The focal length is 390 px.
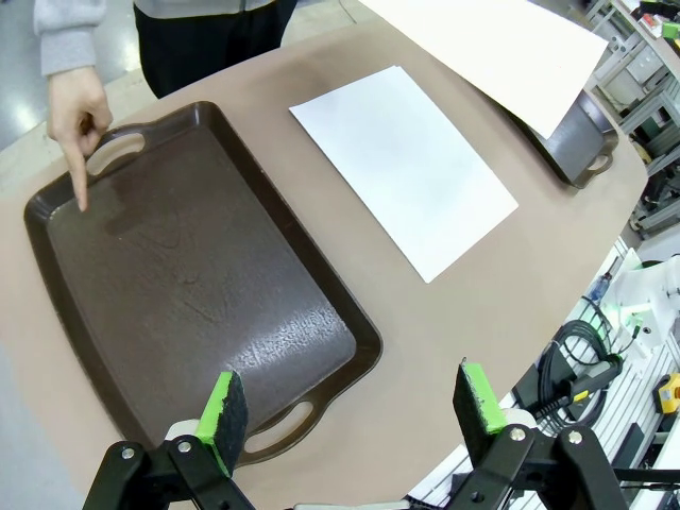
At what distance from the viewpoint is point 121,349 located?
358 mm

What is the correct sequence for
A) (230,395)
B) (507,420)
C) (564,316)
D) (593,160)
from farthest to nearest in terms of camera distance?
(593,160), (564,316), (230,395), (507,420)

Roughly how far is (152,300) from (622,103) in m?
3.479

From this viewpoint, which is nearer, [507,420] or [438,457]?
[507,420]

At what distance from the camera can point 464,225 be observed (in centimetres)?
50.6

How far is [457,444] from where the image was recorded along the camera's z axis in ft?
1.346

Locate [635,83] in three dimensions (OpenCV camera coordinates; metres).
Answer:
(2.915, -1.692, 2.630)

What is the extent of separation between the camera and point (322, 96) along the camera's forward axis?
521 mm

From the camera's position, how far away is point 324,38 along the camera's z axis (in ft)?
1.847

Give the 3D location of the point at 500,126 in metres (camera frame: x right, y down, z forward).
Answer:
(0.280, -0.222, 0.590)

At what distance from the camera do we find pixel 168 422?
347 millimetres

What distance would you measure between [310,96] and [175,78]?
1.146ft

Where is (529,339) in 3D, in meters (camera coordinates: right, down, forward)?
(0.267, 0.114, 0.478)

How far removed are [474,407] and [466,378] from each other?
0.046 feet

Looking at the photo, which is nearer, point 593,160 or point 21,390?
point 21,390

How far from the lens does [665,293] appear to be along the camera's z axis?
59.7cm

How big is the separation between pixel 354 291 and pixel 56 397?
36.9cm

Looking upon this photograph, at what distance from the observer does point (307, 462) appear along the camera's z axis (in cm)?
36.9

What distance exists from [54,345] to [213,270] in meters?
0.211

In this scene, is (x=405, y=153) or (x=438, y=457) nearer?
(x=438, y=457)

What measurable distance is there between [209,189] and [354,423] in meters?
0.315

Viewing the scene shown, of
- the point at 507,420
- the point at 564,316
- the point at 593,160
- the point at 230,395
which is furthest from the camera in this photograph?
the point at 593,160

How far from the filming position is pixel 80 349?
33.1 centimetres
